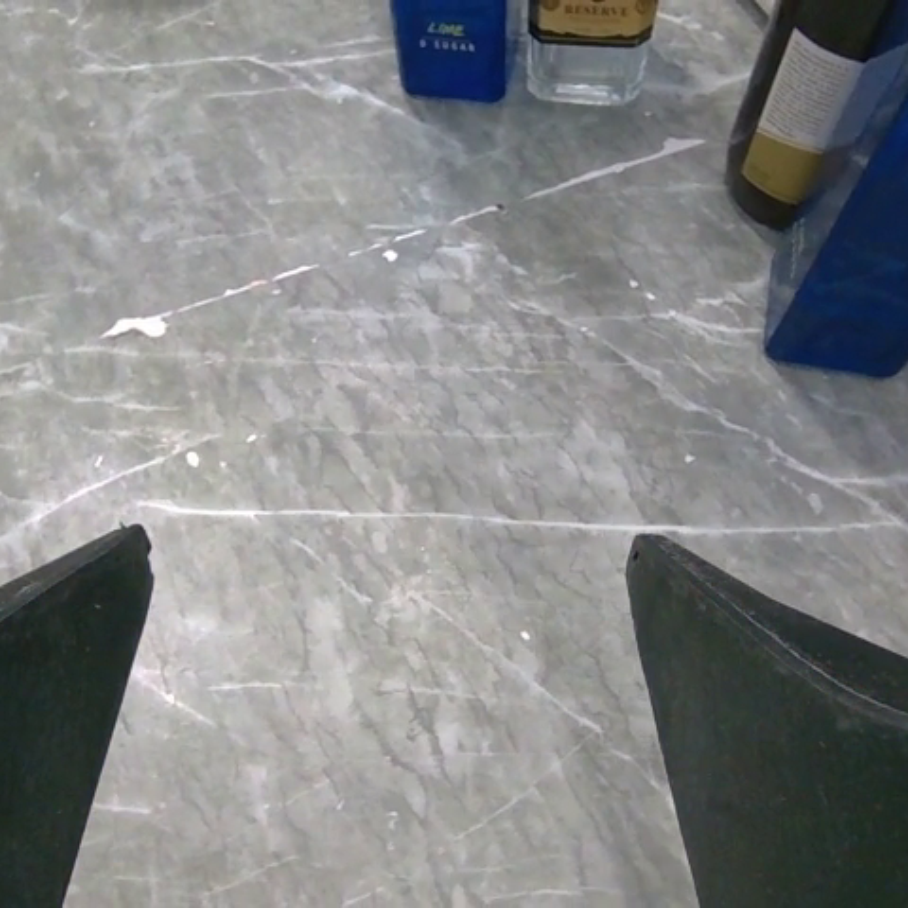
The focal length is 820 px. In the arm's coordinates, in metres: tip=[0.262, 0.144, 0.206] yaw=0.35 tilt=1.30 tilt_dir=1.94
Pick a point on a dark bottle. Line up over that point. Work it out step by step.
Dark bottle: pixel (793, 127)
Spot straight below the gripper: (448, 700)
Error right in the image ≈ 0.155 m
Error up in the image ≈ 0.224 m
Image right, in the arm's axes = (cos(yaw), sin(yaw)) = (cos(0.35), sin(0.35)) = (0.939, 0.343)
Image up, in the arm's axes = (-sin(yaw), cos(yaw)) = (-0.343, 0.939)
Move = error right * image right + error up * image up = 0.155 * (0.939, 0.343) + 0.224 * (-0.343, 0.939) = (0.069, 0.264) m
Goal = tip + move = (0.262, 0.144) + (0.069, 0.264) = (0.331, 0.408) m
Distance to move = sqrt(0.069^2 + 0.264^2) = 0.273 m
Lined up before the move (within 0.02 m)? 0.273 >= 0.02, so no
